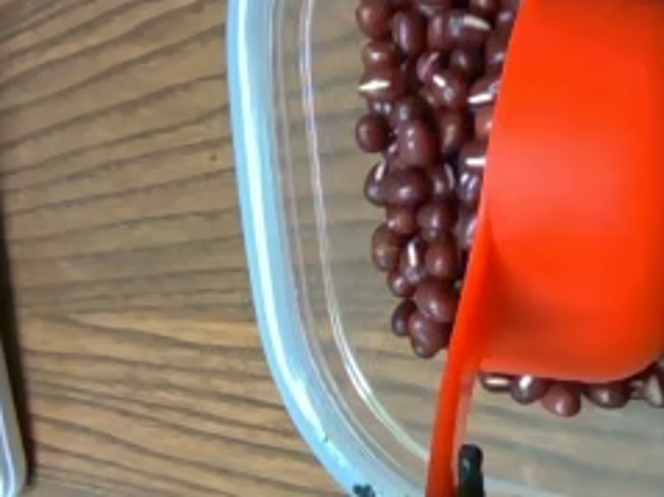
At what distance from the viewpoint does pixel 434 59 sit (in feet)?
0.482

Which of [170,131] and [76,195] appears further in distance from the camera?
[76,195]

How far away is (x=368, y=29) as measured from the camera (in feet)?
0.486

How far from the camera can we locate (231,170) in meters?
0.250

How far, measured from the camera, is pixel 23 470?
32.0cm

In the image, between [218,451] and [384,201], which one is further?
[218,451]

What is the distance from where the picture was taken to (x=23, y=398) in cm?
32.1

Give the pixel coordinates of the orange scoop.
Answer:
(604, 173)

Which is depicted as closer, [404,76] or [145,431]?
[404,76]

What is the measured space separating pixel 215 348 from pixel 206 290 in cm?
1.7

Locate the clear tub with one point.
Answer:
(268, 93)

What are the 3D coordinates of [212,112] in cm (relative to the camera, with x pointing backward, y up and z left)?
(-25.2, 3.7, 3.1)

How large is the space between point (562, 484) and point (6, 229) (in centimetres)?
20.6

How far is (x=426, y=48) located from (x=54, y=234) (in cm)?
18.6

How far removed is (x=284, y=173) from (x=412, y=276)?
28mm

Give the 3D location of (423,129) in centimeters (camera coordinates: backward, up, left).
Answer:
(-14.9, 2.0, -1.6)

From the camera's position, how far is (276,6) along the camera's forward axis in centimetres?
13.9

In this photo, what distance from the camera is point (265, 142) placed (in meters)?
0.142

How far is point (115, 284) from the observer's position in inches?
11.23
